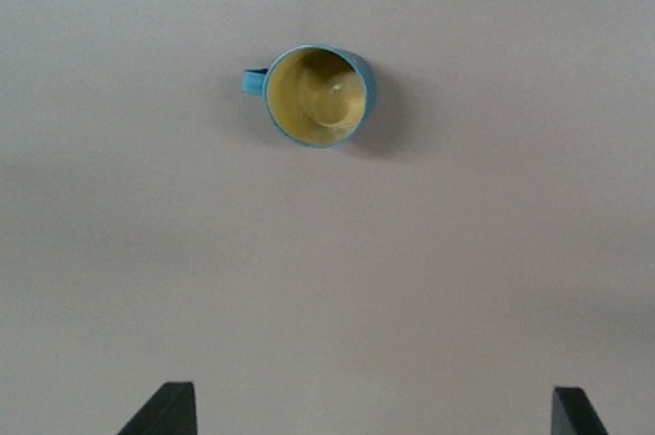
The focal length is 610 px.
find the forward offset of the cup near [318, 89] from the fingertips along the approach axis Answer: 42.0 cm
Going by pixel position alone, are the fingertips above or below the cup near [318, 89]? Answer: below
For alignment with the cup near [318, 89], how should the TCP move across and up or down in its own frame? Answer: 7.9 cm left, 9.6 cm up
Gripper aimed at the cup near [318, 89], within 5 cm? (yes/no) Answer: no
